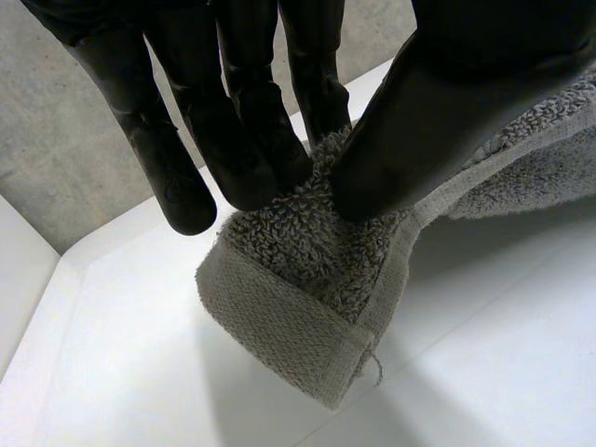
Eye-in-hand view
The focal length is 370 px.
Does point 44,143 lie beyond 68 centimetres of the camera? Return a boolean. False
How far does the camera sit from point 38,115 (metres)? Roughly 0.529 metres.
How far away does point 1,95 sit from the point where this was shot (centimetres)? Roughly 50.6 centimetres.
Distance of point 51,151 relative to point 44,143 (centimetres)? Roughly 1.4 centimetres.
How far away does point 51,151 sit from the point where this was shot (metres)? Roughly 0.550 metres.
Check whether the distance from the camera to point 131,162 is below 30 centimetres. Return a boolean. False
